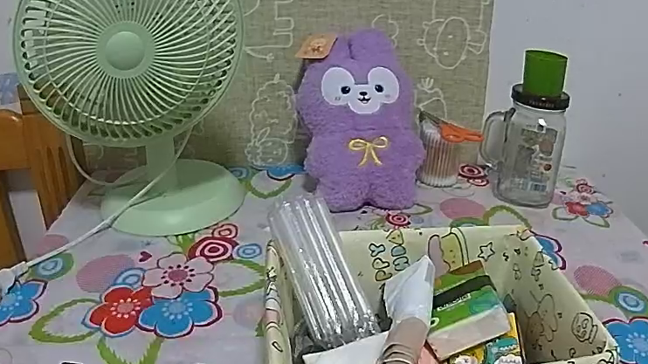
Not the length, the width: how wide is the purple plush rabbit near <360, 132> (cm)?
Around 12.7 centimetres across.
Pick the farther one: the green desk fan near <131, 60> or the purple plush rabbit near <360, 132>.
That's the purple plush rabbit.
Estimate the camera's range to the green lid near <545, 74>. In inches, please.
The depth is 22.2 inches.
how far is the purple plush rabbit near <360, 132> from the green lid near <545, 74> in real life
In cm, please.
Roughly 22.7 centimetres in a straight line.
